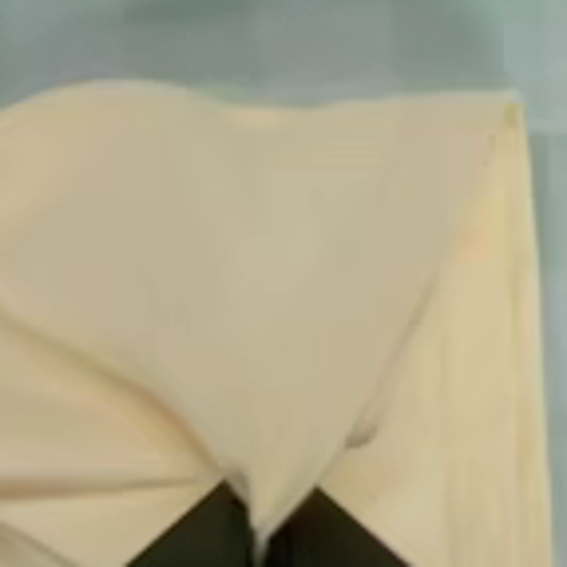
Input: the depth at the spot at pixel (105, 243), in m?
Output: about 0.26 m
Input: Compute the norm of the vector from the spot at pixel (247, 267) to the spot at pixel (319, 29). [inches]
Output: about 3 in
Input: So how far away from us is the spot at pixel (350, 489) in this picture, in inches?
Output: about 10 in
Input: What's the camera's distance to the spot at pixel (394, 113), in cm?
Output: about 25 cm
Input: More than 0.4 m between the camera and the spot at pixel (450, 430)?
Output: no
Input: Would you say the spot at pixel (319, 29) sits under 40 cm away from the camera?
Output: yes
